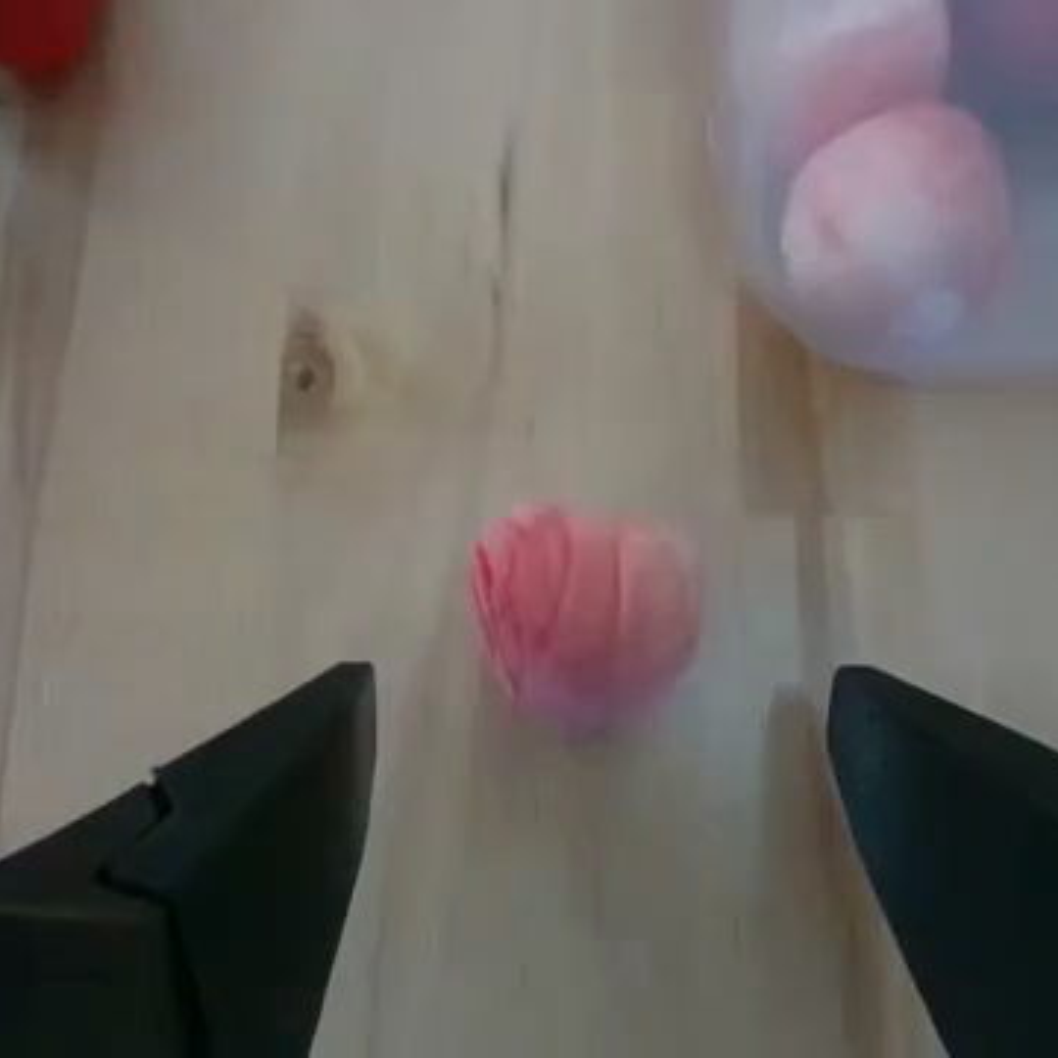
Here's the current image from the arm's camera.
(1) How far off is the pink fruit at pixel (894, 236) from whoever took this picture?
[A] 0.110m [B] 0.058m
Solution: A
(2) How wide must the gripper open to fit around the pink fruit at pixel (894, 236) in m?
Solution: 0.026m.
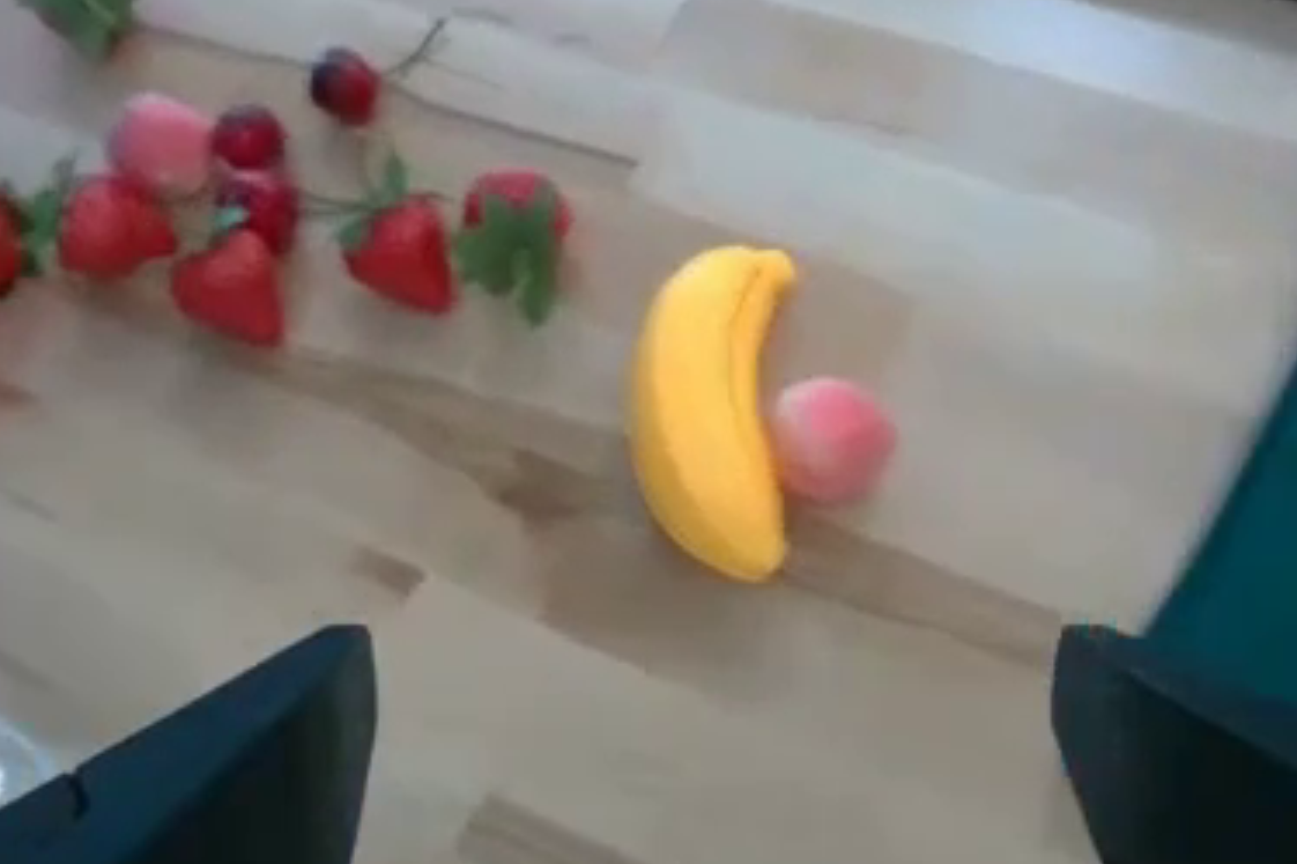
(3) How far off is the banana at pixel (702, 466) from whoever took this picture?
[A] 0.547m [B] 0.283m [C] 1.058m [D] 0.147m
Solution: B
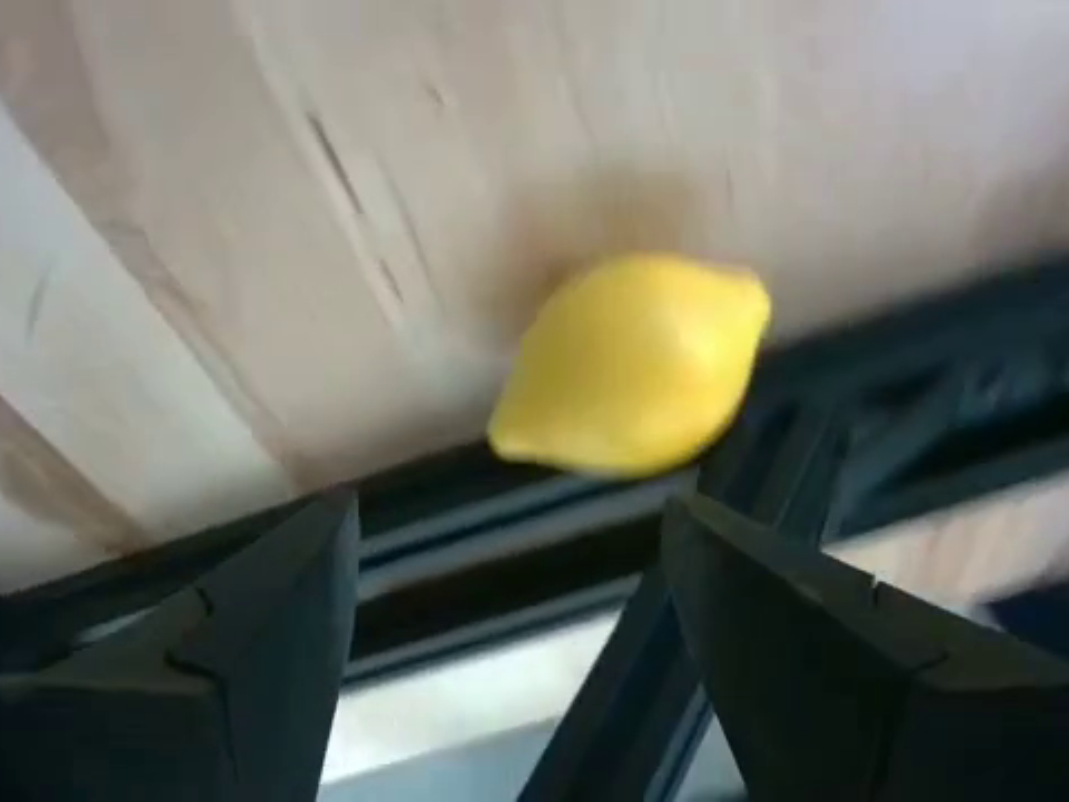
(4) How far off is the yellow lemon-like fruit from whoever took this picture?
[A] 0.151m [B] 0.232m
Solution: A
